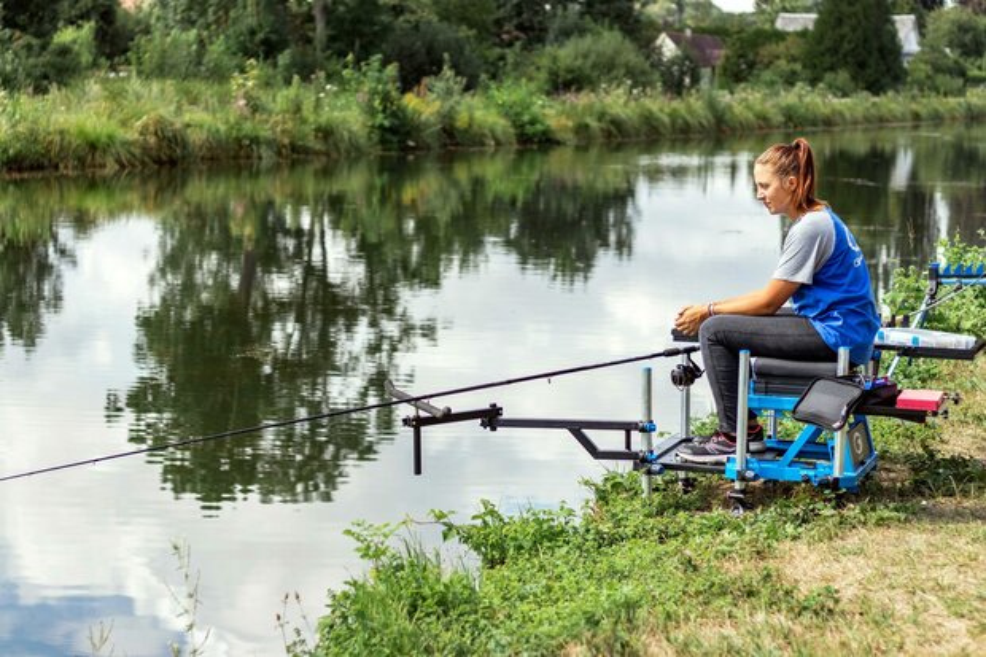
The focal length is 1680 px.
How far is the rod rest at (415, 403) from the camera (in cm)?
649.6
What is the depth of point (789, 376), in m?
7.00
